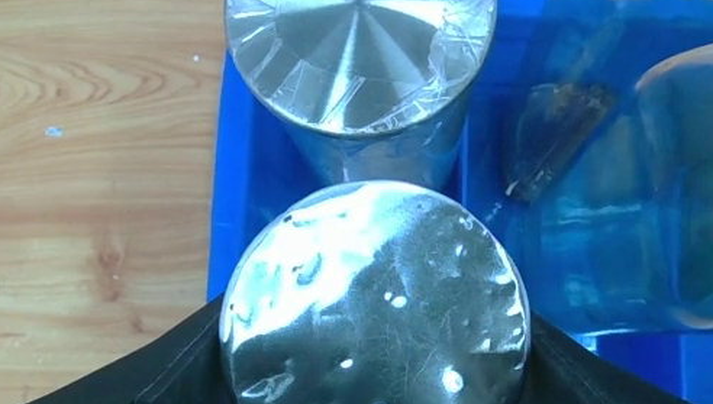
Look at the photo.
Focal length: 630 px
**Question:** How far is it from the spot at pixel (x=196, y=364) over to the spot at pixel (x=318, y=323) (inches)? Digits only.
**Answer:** 0.9

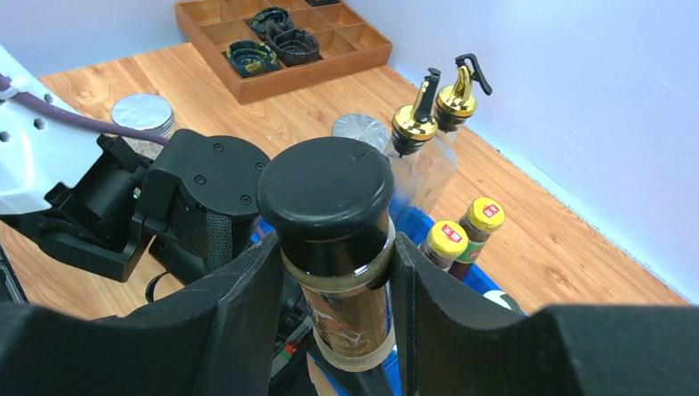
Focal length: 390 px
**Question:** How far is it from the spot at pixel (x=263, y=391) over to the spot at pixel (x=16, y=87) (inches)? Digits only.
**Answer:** 8.2

